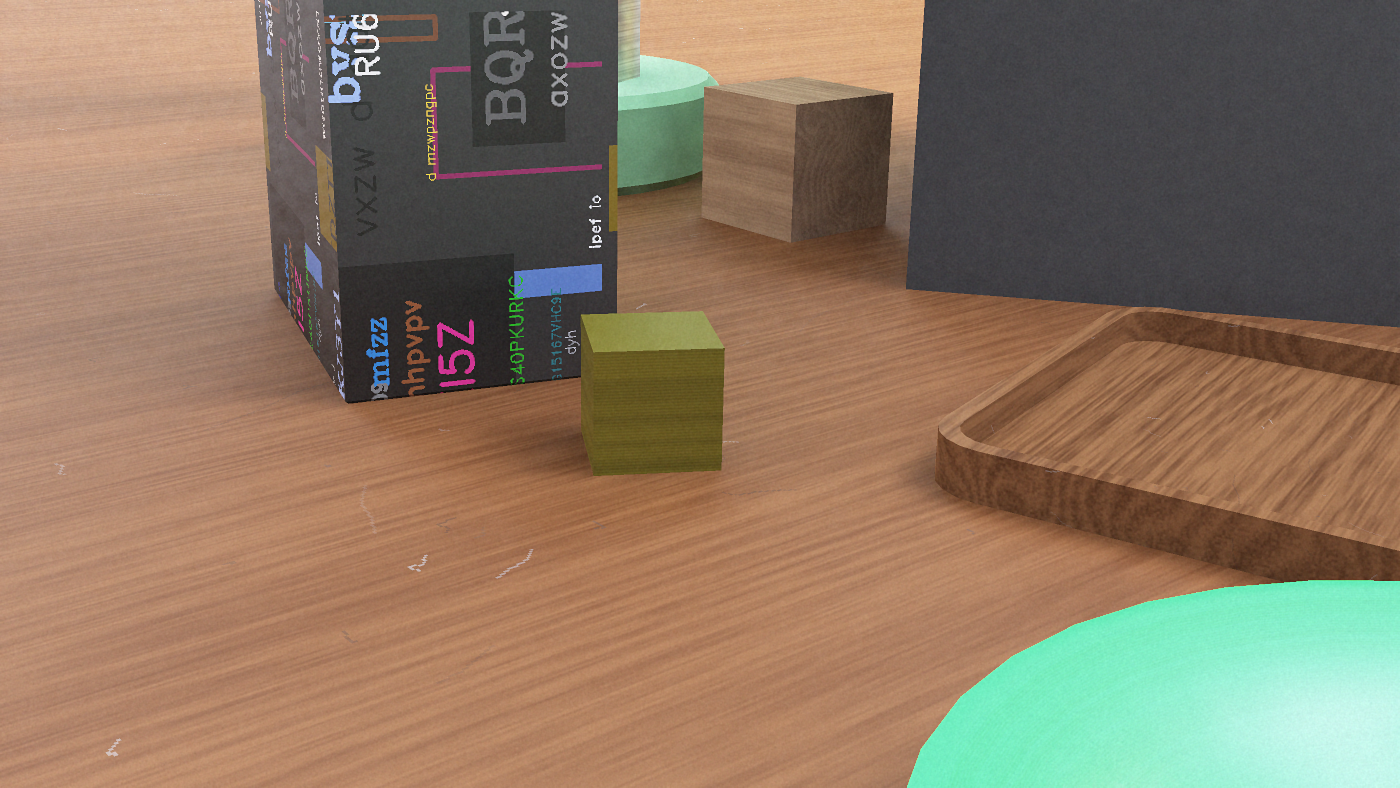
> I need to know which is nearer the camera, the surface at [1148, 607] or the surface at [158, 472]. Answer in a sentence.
Looking at the surface at [1148, 607] and the surface at [158, 472], what sits nearer the lens is the surface at [1148, 607].
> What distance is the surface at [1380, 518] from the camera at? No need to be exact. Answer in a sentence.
Looking through the camera, the surface at [1380, 518] is about 30 centimetres away.
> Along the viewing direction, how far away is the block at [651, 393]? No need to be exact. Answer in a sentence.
The picture puts the block at [651, 393] at a depth of 31 centimetres.
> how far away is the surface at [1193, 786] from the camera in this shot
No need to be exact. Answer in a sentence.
The distance from the camera to the surface at [1193, 786] is 20 centimetres.
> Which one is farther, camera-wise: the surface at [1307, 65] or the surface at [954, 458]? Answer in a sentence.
Given the surface at [1307, 65] and the surface at [954, 458], the farther one from the lens is the surface at [1307, 65].
